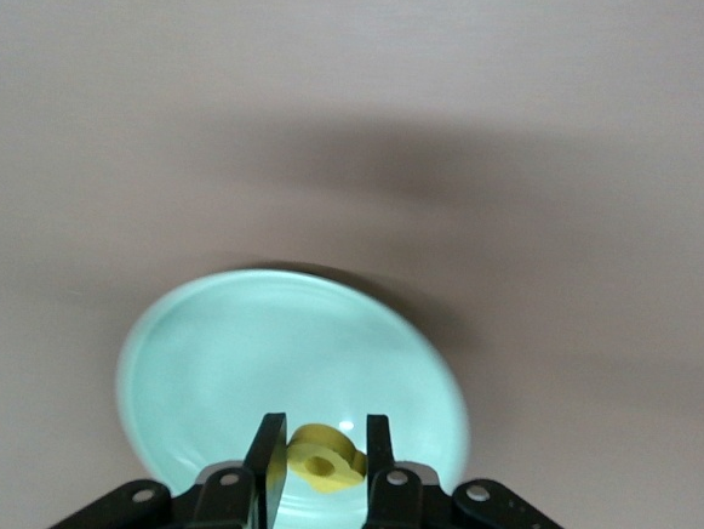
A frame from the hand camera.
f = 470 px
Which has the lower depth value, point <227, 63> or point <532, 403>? point <227, 63>
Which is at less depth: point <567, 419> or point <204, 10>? point <204, 10>
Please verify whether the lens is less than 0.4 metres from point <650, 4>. yes
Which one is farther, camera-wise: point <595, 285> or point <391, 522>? point <595, 285>
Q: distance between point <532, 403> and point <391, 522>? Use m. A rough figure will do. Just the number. 0.21
